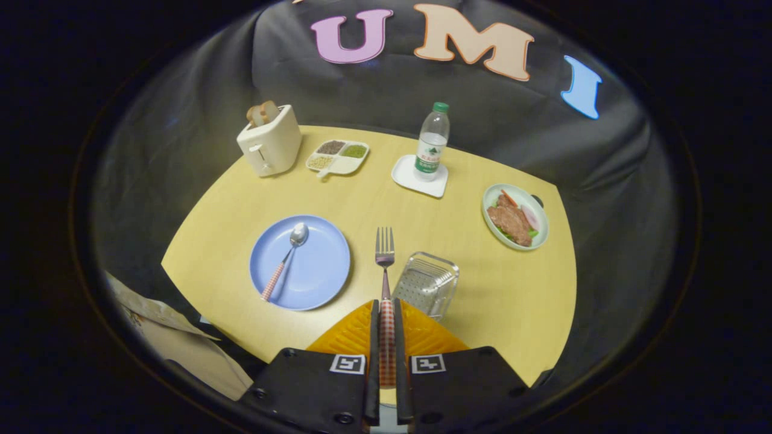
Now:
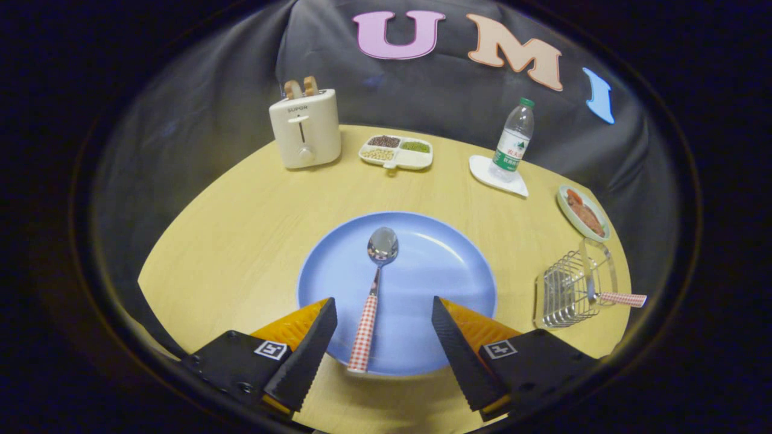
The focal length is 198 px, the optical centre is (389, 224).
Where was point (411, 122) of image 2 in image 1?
[368, 119]
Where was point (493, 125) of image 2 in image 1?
hidden
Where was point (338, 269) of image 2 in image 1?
[273, 250]
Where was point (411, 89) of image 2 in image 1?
[365, 91]
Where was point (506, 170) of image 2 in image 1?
[424, 172]
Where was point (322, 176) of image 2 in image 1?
[280, 182]
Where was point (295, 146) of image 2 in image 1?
[259, 163]
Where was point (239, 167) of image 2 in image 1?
[229, 172]
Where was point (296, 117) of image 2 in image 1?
[254, 146]
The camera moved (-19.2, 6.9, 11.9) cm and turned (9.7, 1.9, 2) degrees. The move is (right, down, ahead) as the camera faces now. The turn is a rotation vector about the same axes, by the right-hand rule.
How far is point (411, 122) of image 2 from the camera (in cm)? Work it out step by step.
Same point in image 1: (368, 119)
Lens distortion: too large to triangulate
Estimated depth ≈ 59.7 cm
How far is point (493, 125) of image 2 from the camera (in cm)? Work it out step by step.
Same point in image 1: hidden, so can't triangulate
Estimated depth ≈ 50.9 cm
